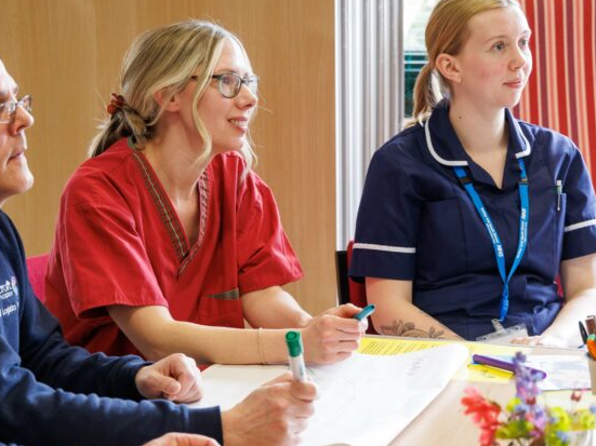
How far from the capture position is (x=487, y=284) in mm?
2671

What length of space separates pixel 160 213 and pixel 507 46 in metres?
0.92

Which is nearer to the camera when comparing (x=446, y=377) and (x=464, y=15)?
(x=446, y=377)

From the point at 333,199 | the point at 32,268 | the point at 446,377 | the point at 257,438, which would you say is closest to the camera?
the point at 257,438

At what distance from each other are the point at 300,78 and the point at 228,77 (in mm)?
937

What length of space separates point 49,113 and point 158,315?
4.74 ft

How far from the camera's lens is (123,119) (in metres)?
2.41

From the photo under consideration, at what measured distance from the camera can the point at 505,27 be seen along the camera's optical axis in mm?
2755

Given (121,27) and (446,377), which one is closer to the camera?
(446,377)

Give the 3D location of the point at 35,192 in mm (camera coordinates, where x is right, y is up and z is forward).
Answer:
(-760, 89, 3461)

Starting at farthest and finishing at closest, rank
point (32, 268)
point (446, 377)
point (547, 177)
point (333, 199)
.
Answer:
1. point (333, 199)
2. point (547, 177)
3. point (32, 268)
4. point (446, 377)

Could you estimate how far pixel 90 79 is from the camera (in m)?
3.39

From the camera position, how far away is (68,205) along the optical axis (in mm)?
2212

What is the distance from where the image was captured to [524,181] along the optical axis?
2.70 metres

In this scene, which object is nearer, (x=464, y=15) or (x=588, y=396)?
(x=588, y=396)

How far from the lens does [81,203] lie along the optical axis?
2.19m

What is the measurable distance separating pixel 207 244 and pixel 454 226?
0.58 meters

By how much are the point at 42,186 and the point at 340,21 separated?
0.96 meters

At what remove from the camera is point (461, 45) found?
2767 mm

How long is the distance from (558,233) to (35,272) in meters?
1.17

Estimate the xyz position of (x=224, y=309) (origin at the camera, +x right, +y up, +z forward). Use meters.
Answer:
(-0.15, -0.17, 2.40)

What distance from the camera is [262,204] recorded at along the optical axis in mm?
2505

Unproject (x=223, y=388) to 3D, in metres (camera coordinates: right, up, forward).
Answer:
(-0.11, -0.25, 1.82)
